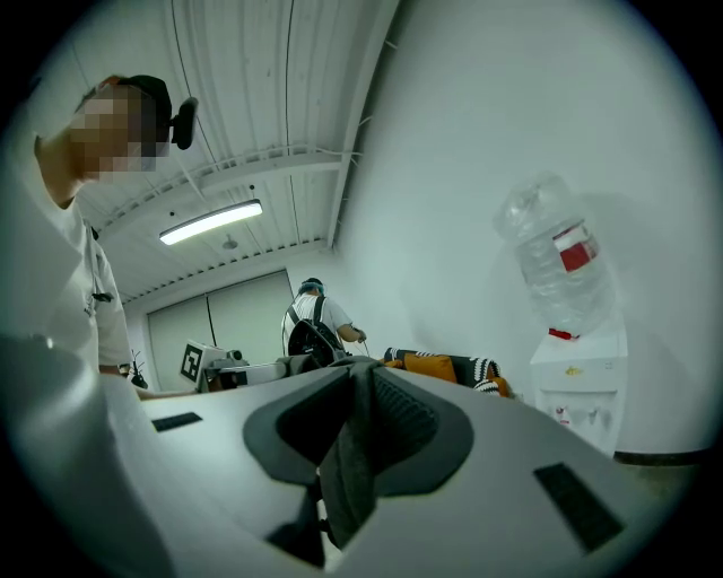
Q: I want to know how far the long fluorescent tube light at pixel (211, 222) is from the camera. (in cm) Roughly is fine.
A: 134 cm
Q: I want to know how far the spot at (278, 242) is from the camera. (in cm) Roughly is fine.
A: 294 cm
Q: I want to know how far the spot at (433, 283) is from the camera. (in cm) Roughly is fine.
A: 119 cm
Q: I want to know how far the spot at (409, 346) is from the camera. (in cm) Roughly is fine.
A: 172 cm
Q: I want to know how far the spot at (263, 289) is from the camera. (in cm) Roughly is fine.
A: 309 cm
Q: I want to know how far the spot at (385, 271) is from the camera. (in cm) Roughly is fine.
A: 179 cm
